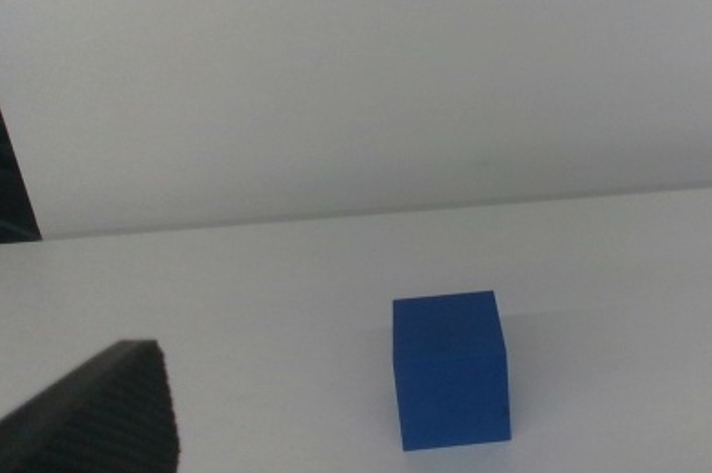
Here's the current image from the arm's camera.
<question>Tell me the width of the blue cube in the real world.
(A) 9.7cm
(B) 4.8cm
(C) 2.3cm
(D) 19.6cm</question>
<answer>B</answer>
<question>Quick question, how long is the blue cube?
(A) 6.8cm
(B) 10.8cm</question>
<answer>A</answer>
